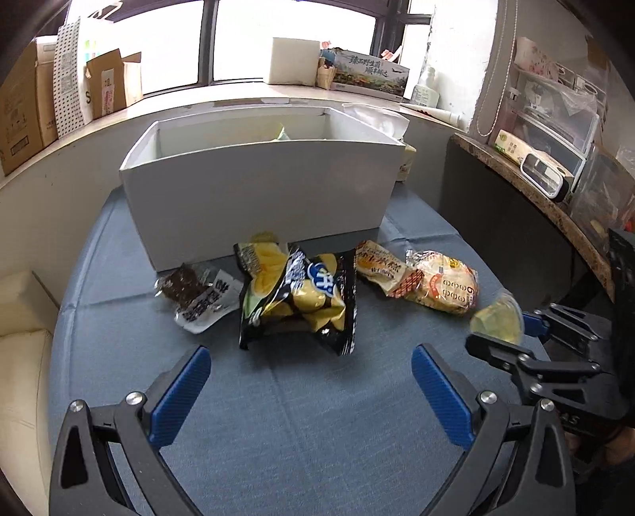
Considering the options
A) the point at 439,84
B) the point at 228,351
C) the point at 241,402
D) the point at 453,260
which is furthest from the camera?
the point at 439,84

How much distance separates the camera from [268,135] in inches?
13.69

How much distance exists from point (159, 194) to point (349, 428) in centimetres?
23.8

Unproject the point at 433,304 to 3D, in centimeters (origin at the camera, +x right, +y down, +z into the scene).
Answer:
(12.4, 3.0, 23.0)

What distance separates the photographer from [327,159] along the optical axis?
210 mm

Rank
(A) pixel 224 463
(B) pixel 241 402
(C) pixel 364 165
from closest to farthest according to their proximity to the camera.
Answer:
(A) pixel 224 463 → (B) pixel 241 402 → (C) pixel 364 165

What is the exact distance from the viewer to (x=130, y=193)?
151 mm

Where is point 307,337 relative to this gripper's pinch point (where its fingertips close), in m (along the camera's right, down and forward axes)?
(-0.005, 0.018, 0.069)

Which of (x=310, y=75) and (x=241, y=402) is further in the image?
(x=310, y=75)

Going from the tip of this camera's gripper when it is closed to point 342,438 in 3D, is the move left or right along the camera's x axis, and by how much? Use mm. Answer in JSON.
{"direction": "right", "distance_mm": 21}

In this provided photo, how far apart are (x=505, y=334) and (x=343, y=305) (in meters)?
0.13

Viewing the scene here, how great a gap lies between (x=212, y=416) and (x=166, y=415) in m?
0.10

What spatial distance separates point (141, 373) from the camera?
0.498ft

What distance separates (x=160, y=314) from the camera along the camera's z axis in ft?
0.63

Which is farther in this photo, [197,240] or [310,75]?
[310,75]

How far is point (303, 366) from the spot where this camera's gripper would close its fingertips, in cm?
6.4

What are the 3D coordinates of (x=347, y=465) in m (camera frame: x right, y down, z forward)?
(0.024, 0.134, 0.132)

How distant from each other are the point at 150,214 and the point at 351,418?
0.770 ft

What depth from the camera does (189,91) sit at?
1.739ft

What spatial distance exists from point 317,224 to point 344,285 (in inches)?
3.73

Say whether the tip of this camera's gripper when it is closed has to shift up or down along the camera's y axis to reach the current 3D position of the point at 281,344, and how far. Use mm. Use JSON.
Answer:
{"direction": "down", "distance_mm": 22}

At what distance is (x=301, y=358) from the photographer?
187mm

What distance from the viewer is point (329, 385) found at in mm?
174

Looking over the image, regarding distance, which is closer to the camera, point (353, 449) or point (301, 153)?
point (353, 449)

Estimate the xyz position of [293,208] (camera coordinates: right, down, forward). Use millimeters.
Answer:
(-20, -67, 239)

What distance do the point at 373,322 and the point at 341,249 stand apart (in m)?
0.10

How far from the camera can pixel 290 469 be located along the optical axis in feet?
0.41
